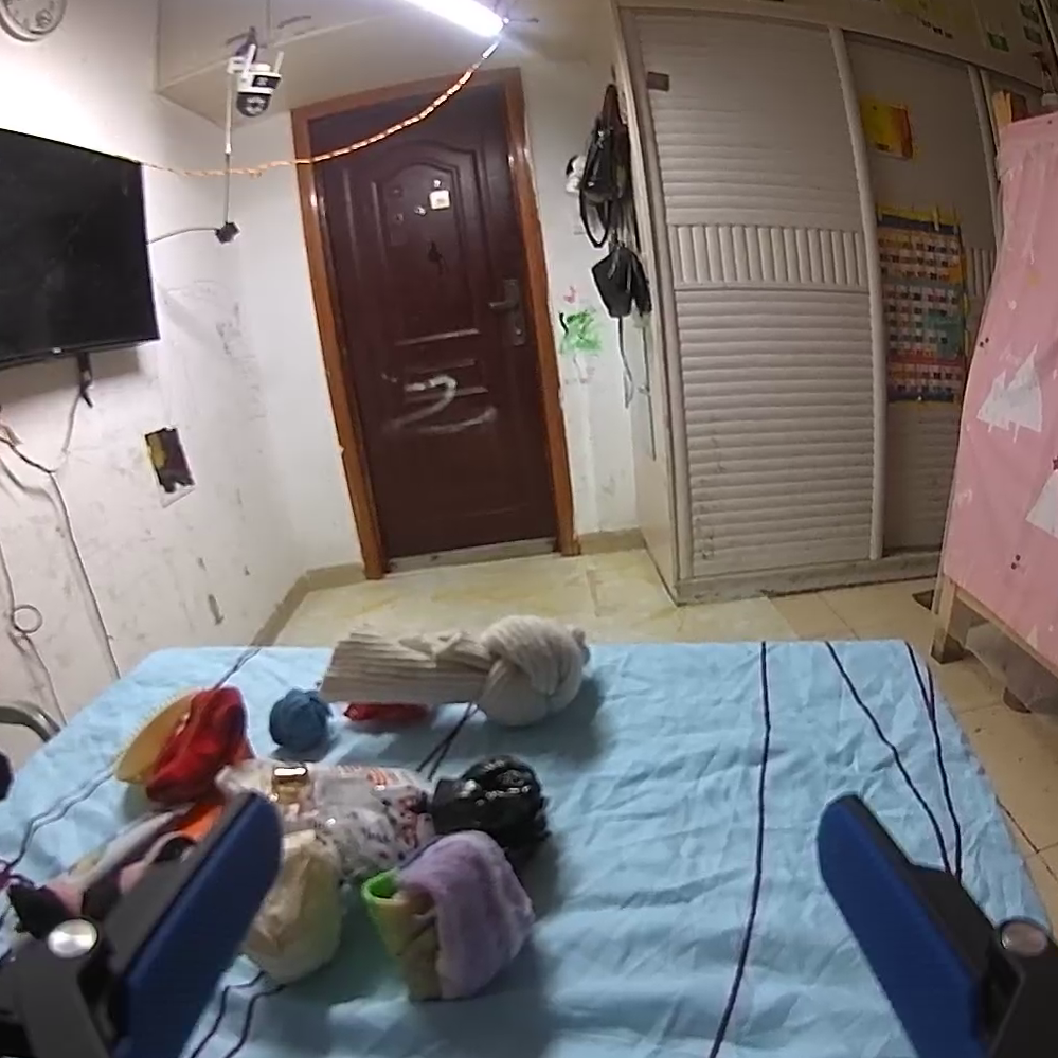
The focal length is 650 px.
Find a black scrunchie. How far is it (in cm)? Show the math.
Position in the image: (496, 793)
Endpoints: (445, 835), (541, 788)
Apparent span = sqrt((541 - 445)**2 + (835 - 788)**2) = 107 px
Physical span ~ 4.3 cm
Distance from the camera = focal length * physical span / apparent span = 650 * 4.3 / 107 = 26.1 cm
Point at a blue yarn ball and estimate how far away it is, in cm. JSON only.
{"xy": [302, 719], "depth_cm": 34.8}
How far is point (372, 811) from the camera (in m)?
0.249
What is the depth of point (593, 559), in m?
2.652
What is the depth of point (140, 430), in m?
1.515
